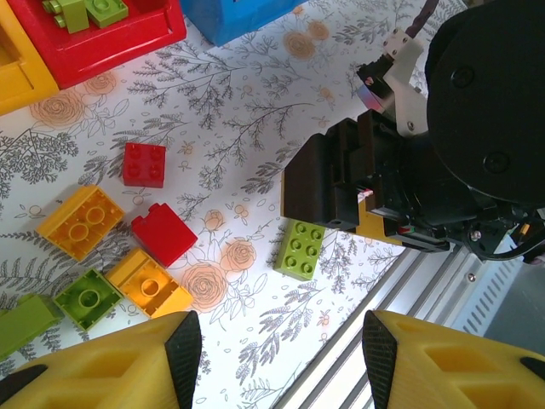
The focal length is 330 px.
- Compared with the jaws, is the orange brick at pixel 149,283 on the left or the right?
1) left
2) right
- 1
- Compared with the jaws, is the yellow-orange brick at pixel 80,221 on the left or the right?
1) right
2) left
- 2
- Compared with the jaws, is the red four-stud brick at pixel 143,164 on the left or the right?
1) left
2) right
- 1
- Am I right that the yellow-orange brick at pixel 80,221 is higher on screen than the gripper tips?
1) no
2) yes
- 2
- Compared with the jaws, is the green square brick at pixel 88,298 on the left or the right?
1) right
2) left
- 2
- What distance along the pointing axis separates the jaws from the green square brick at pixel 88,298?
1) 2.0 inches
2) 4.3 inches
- 2
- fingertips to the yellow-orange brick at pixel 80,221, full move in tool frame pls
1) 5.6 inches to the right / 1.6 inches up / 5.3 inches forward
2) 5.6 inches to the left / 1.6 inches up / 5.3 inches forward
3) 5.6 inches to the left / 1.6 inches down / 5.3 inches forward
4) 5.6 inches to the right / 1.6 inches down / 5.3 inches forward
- 3
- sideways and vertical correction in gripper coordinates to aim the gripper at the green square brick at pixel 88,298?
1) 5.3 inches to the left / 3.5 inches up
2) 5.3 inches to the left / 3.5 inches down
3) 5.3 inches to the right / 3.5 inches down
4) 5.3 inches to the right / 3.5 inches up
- 2
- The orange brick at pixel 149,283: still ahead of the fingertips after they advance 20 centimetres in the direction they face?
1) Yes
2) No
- 2
